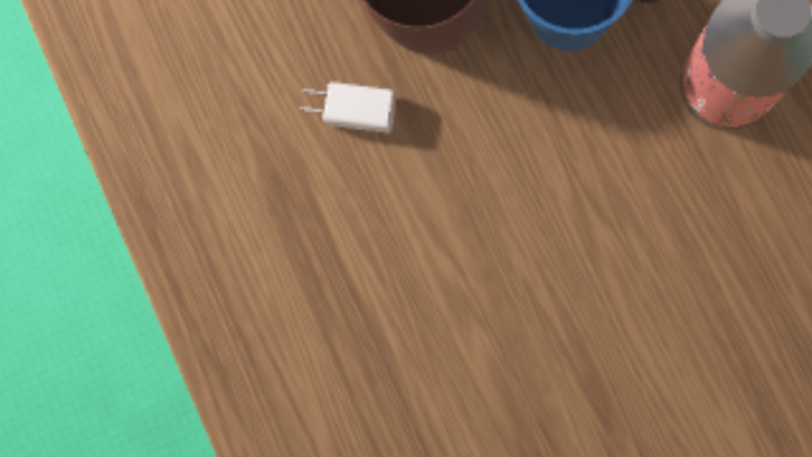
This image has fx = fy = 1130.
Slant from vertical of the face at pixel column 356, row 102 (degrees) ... 89
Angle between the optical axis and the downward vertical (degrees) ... 8
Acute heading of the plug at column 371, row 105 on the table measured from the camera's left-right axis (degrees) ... 9
